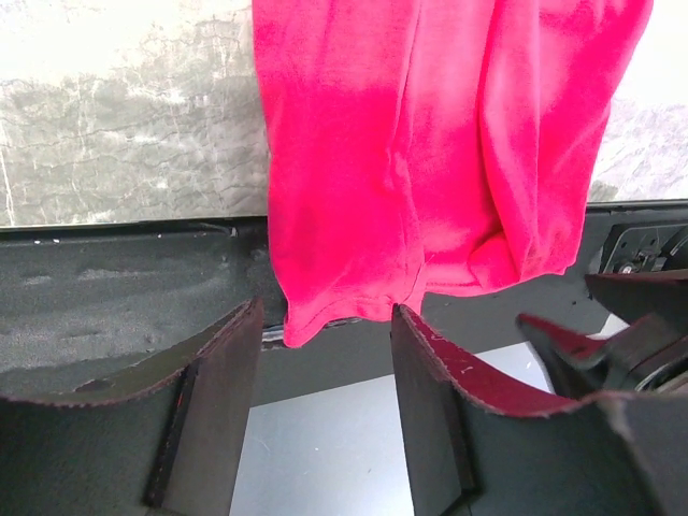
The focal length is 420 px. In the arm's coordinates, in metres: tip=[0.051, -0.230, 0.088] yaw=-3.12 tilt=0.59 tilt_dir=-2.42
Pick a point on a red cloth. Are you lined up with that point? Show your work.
Red cloth: pixel (435, 126)
Going straight down, the gripper lands at: (266, 233)
Error right in the image: about 0.098 m
Error up in the image: about 0.042 m
Image right, in the arm's axes = (cos(yaw), sin(yaw)) = (cos(-3.12), sin(-3.12)) = (-1.000, -0.022)
Image up, in the arm's axes = (-sin(yaw), cos(yaw)) = (0.022, -1.000)
Move = error right * image right + error up * image up = 0.098 * (-1.000, -0.022) + 0.042 * (0.022, -1.000) = (-0.097, -0.044) m
Goal = tip + move = (0.051, -0.230) + (-0.097, -0.044) = (-0.046, -0.274) m
Length of the move = sqrt((-0.097)^2 + (-0.044)^2) = 0.107 m
Lined up (within 0.02 m)? 0.107 >= 0.02, so no
